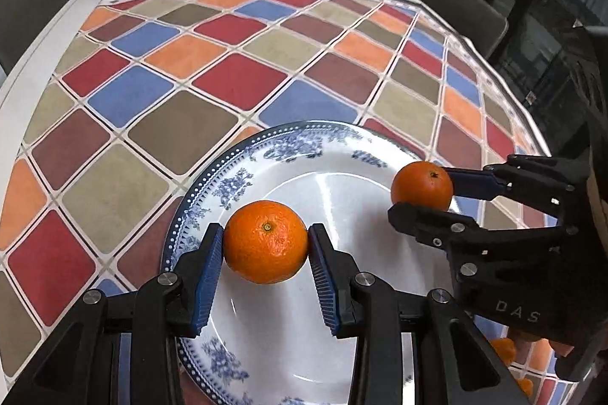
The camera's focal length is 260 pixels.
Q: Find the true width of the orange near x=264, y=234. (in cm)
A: 3.6
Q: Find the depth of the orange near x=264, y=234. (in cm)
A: 10.0
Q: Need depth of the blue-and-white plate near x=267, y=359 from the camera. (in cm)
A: 11.5
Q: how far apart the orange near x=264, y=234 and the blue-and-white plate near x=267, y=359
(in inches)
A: 3.2
